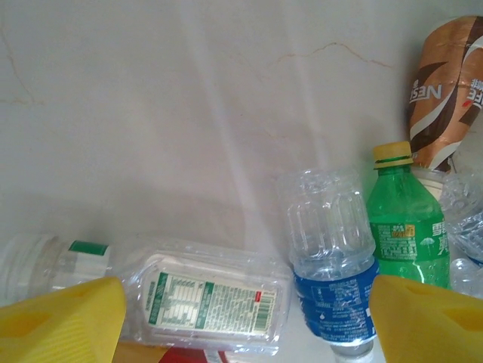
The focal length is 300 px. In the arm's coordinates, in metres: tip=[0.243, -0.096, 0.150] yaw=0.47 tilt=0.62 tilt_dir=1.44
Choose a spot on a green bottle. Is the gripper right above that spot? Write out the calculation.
Green bottle: pixel (406, 219)
Where the gripper would land: (195, 252)
Offset right in the picture ≈ 0.165 m
Offset up in the picture ≈ 0.011 m
Picture right, in the arm's axes = (cos(yaw), sin(yaw)) = (cos(0.47), sin(0.47)) = (0.892, 0.453)
Picture up, in the arm's axes = (-sin(yaw), cos(yaw)) = (-0.453, 0.892)
Move = offset right × picture right + offset up × picture up = 0.165 × (0.892, 0.453) + 0.011 × (-0.453, 0.892) = (0.142, 0.085) m
Target = tip + move = (0.243, -0.096) + (0.142, 0.085) = (0.385, -0.011) m
Length of the move = √(0.142² + 0.085²) = 0.165 m
Lined up (within 0.02 m)? 0.165 ≥ 0.02, so no
